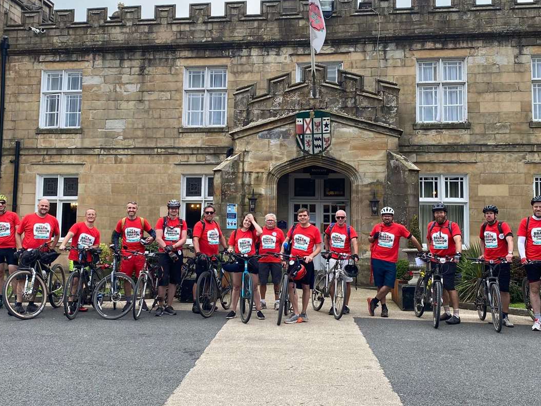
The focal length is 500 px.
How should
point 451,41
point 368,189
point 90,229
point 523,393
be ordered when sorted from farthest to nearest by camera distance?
point 451,41 > point 368,189 > point 90,229 > point 523,393

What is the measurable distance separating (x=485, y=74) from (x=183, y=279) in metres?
10.8

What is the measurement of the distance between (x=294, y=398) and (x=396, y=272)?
19.9 feet

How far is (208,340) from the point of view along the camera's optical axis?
6.92m

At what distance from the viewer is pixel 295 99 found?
13176 millimetres

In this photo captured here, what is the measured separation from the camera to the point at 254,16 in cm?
1573

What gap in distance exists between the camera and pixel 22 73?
16783mm

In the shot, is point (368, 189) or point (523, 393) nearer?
point (523, 393)

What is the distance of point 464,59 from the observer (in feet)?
49.3

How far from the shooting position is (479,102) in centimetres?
1479

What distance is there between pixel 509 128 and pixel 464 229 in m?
3.23

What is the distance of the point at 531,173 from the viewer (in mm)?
14366

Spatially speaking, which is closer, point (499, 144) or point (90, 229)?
point (90, 229)

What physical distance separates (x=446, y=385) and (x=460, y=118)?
1161 cm

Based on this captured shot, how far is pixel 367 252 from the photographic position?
12768mm

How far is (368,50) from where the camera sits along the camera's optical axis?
50.1 ft

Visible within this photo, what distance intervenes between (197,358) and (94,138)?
12104mm

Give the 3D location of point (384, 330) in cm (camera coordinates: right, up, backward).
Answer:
(174, -196, -772)

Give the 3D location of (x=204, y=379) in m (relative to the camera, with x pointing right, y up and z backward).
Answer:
(-0.66, -1.78, -5.11)

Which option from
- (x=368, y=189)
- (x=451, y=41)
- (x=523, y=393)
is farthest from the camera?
(x=451, y=41)

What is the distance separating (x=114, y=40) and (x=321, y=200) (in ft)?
28.2

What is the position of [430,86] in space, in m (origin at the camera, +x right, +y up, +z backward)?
(4.87, 3.54, -15.18)

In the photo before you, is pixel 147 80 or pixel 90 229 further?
pixel 147 80
